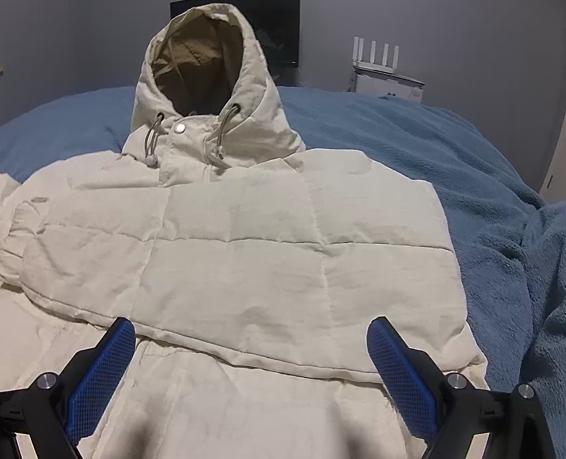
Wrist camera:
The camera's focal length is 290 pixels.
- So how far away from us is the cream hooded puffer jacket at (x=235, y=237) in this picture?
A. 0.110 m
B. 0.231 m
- B.
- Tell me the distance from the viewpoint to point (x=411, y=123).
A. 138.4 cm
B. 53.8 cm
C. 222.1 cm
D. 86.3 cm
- B.
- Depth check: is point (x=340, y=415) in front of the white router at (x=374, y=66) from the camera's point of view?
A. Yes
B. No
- A.
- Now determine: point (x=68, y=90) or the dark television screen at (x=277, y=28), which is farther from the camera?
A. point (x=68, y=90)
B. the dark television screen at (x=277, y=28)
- A.
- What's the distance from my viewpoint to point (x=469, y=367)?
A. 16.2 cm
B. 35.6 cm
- A.
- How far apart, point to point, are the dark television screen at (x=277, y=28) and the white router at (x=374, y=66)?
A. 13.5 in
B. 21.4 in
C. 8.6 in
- B.
